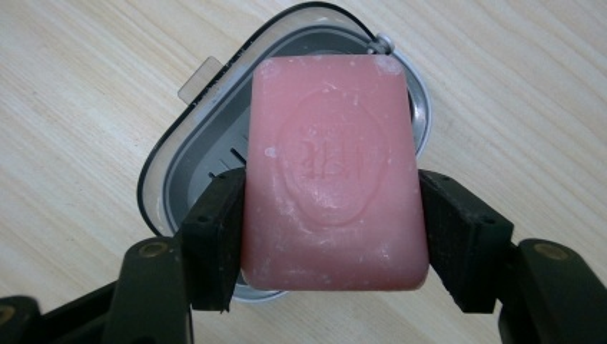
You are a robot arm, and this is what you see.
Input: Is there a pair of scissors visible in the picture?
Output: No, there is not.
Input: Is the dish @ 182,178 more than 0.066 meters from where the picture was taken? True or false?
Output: True
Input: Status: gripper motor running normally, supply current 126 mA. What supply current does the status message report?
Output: 126 mA
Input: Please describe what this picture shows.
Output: A black two-fingered gripper holds a pink bar of soap above an open grey soap dish with a transparent lid.
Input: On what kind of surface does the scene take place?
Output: The scene takes place on a pale surface with a wood-grain pattern.
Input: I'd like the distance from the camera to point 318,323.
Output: 0.18 meters
